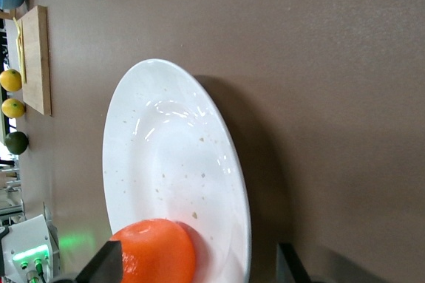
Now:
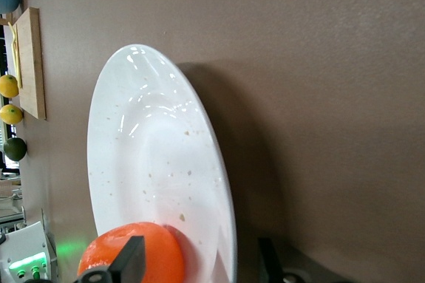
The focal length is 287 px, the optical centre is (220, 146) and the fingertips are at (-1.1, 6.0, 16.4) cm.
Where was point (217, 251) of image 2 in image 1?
[229, 246]
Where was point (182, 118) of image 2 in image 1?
[198, 126]
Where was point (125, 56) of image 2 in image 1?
[146, 67]
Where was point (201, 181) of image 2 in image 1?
[215, 183]
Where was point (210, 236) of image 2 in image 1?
[222, 232]
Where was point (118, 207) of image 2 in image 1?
[131, 204]
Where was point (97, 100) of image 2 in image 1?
[115, 105]
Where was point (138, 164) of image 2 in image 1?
[152, 165]
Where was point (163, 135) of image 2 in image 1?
[179, 140]
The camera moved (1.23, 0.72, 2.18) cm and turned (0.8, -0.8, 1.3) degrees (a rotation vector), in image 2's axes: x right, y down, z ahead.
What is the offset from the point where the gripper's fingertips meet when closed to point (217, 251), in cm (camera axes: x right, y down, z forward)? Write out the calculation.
In image 1: (229, 246)
Lens distortion: small
With the camera's turn undone = (229, 246) rotated by (-0.8, 0.8, -1.3) degrees = (235, 250)
Parallax in x = 235 - 217 = 18 px
Pixels from centre = 235 - 220 = 15 px
Depth = (focal length × move right - pixels from centre × move ahead) / parallax = (287 × 1.23 - 15 × 2.18) / 18 = (353.01 - 32.7) / 18 = 320.31 / 18 = 17.8 cm
Right of the camera = (x - centre x) × depth / focal length = (217 - 220) × 17.8 / 287 = -0.2 cm
Down from the camera = (y - centre y) × depth / focal length = (251 - 146) × 17.8 / 287 = 6.5 cm
From the fingertips = (right, down, depth) - fingertips = (-0.2, 6.5, 17.8) - (-1.1, 6.0, 16.4) = (0.9, 0.5, 1.4) cm
Is that point where the fingertips would close? maybe
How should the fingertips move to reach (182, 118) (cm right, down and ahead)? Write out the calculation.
In image 1: (198, 126)
Lens distortion: small
With the camera's turn undone = (198, 126) rotated by (-0.8, 0.8, -1.3) degrees = (202, 130)
Parallax in x = 202 - 182 = 20 px
Pixels from centre = 202 - 220 = -18 px
Depth = (focal length × move right - pixels from centre × move ahead) / parallax = (287 × 1.23 - (-18) × 2.18) / 20 = (353.01 - (-39.24)) / 20 = 392.25 / 20 = 19.6 cm
Right of the camera = (x - centre x) × depth / focal length = (182 - 220) × 19.6 / 287 = -2.6 cm
Down from the camera = (y - centre y) × depth / focal length = (118 - 146) × 19.6 / 287 = -1.9 cm
From the fingertips = (right, down, depth) - fingertips = (-2.6, -1.9, 19.6) - (-1.1, 6.0, 16.4) = (-1.5, -7.9, 3.2) cm
Is that point where the fingertips would close? no
